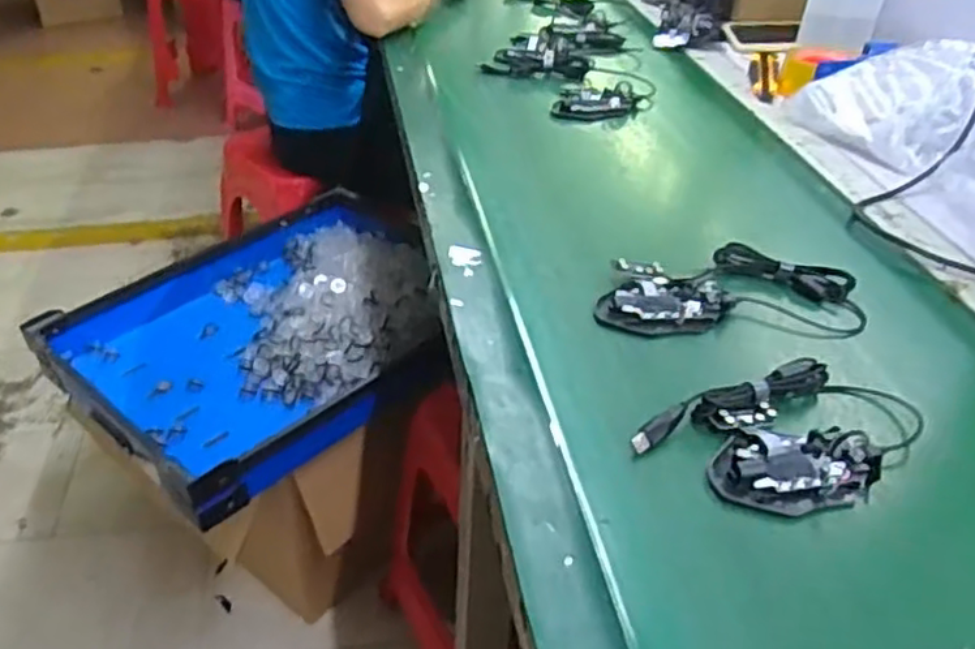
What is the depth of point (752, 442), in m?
0.566
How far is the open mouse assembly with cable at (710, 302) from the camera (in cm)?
72.3
